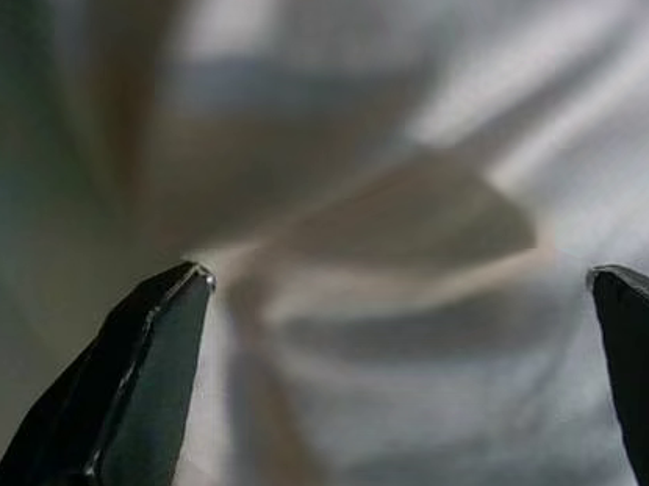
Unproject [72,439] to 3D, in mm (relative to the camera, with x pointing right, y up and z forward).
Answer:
(-27, -21, 71)

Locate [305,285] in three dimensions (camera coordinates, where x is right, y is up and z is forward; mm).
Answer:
(-3, -8, 121)

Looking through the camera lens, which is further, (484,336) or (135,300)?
(484,336)

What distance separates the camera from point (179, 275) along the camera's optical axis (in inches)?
3.16

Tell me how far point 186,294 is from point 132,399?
15 millimetres

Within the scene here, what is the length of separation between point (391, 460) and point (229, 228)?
5.4 centimetres

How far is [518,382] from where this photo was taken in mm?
119

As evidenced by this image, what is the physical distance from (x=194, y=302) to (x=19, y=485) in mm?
29

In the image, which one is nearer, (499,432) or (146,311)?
(146,311)

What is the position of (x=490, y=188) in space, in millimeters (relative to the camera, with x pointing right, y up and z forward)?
(29, 10, 110)

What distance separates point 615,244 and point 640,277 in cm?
2.0

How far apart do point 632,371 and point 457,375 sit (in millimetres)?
34

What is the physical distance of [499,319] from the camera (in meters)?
0.119

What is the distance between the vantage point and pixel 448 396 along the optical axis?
121 millimetres

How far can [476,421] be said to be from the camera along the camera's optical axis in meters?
0.121

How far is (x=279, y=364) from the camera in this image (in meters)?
0.124

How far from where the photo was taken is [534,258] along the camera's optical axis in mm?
117

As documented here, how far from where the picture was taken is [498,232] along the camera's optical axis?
11.4 cm

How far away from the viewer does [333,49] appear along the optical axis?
0.105 metres

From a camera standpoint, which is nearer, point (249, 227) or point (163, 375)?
point (163, 375)

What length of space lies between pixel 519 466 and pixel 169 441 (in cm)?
6.9
